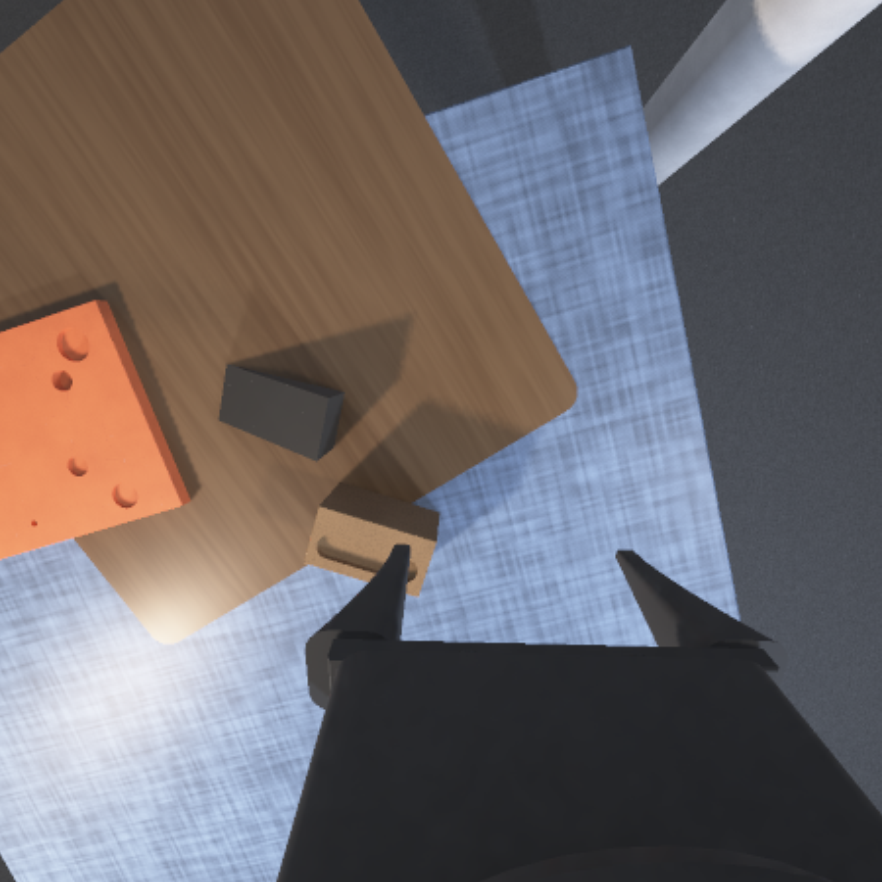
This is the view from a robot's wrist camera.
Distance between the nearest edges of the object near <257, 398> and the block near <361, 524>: 2.7 centimetres
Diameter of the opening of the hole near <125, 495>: 2.0 centimetres
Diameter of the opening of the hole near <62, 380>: 1.6 centimetres
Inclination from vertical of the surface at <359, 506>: 0 deg
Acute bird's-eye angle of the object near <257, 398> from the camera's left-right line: 13 deg
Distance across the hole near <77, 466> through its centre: 1.6 centimetres
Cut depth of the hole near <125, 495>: 0.4 centimetres
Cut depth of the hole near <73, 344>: 0.5 centimetres
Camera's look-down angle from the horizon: 79 deg
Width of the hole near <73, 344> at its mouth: 2.4 centimetres
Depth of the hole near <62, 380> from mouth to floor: 0.7 centimetres
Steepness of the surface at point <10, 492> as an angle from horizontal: 0 deg
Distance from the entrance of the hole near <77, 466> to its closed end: 0.4 centimetres
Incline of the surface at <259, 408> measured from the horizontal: 27 deg
